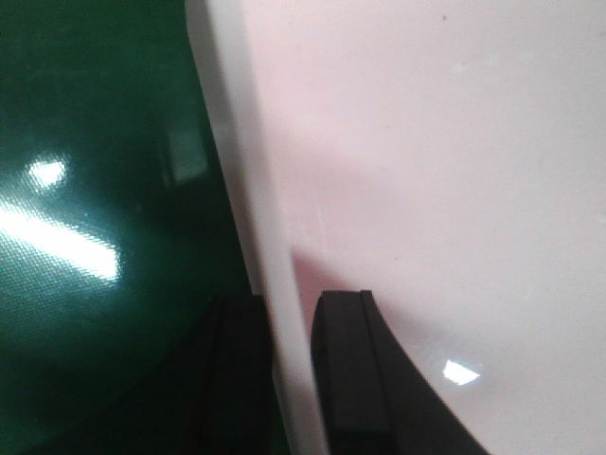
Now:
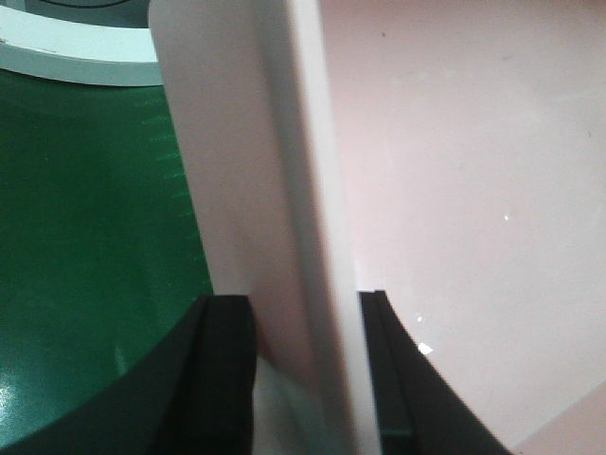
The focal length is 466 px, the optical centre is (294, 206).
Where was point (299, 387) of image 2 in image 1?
moved
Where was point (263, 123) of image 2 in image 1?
moved
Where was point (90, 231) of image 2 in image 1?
[127, 64]
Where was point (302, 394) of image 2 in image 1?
moved
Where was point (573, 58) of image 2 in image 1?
out of view
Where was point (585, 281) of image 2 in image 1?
out of view
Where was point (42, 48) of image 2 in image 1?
out of view
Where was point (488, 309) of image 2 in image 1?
out of view
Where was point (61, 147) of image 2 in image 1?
out of view
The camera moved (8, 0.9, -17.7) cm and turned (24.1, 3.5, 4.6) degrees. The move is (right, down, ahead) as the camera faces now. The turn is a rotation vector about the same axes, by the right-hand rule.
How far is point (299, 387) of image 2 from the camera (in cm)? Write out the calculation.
Same point in image 1: it moved, so can't triangulate
Depth ~ 9.3 cm
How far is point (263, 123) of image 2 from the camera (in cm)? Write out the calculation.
Same point in image 1: it moved, so can't triangulate
Depth ~ 8.8 cm
